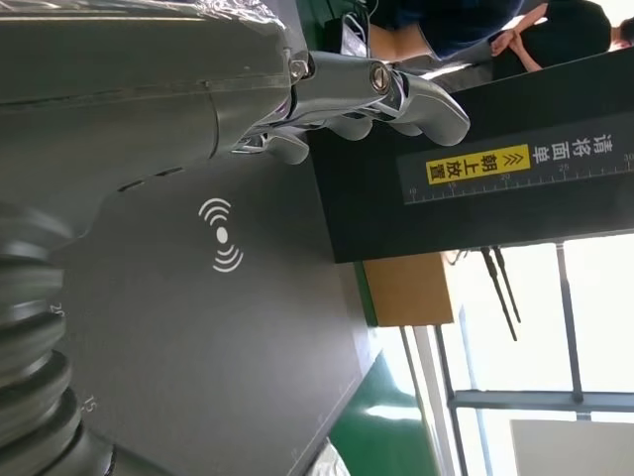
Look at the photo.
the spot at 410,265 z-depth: 53.4 centimetres.
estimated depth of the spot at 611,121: 30.3 centimetres.
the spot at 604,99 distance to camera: 30.2 centimetres.
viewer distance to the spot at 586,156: 31.5 centimetres.
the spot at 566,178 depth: 32.5 centimetres.
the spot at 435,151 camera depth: 36.7 centimetres.
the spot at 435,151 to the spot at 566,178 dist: 10.9 centimetres.
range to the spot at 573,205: 32.8 centimetres.
